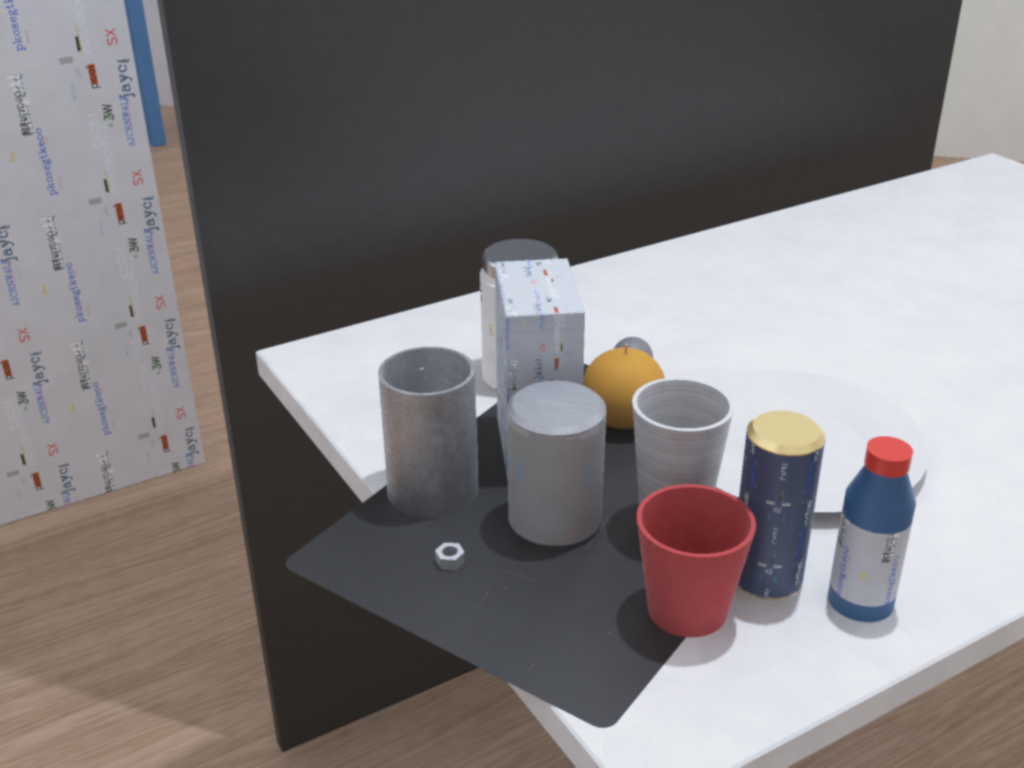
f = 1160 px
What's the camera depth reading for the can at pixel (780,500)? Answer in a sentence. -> From where the picture was taken, the can at pixel (780,500) is about 787 mm away.
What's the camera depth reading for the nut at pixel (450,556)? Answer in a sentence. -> From where the picture was taken, the nut at pixel (450,556) is about 866 mm away.
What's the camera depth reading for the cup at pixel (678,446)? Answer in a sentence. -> From where the picture was taken, the cup at pixel (678,446) is about 835 mm away.
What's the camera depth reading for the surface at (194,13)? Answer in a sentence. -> From where the picture was taken, the surface at (194,13) is about 1089 mm away.
